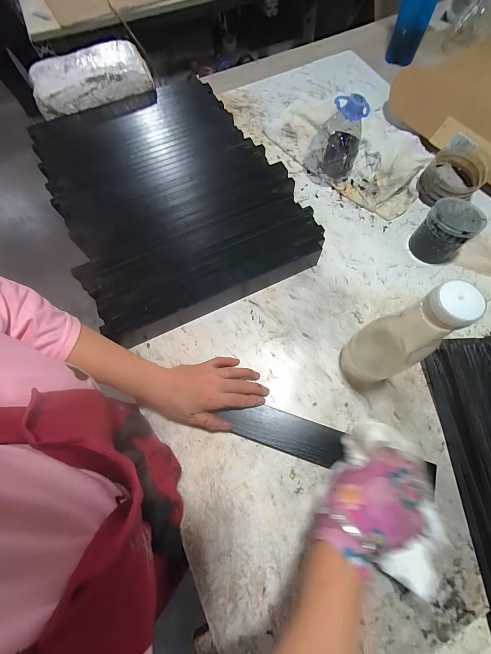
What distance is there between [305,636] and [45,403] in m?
0.282

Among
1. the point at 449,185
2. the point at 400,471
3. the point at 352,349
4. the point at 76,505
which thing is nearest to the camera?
the point at 76,505

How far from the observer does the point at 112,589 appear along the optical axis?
17.2 centimetres

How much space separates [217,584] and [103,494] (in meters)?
0.248

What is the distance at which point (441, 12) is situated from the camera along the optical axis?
31.80 inches

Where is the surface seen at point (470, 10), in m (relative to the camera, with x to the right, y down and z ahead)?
(0.581, -0.817, 0.644)

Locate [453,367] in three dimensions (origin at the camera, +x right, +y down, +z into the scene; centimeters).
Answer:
(30.3, 5.8, 37.3)

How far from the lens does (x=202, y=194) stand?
0.502 m

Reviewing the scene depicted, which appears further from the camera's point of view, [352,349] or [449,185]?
[449,185]

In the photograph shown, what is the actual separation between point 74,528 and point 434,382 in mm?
458

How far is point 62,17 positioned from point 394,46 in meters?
1.371

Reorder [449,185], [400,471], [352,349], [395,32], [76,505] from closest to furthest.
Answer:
[76,505] → [400,471] → [352,349] → [449,185] → [395,32]

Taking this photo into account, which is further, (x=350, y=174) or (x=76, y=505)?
(x=350, y=174)

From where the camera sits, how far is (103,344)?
36.2cm

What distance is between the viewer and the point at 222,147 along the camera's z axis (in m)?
0.533

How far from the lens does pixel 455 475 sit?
368mm

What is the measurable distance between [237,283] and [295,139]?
0.424 m

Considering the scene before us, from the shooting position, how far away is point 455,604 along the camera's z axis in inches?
12.73

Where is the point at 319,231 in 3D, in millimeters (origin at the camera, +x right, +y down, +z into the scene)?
(132, -170, 460)

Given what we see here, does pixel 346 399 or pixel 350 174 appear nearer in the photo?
pixel 346 399

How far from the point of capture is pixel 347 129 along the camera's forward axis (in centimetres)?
50.4

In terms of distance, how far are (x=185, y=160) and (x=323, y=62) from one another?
20.16 inches

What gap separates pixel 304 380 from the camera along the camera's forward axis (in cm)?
42.4
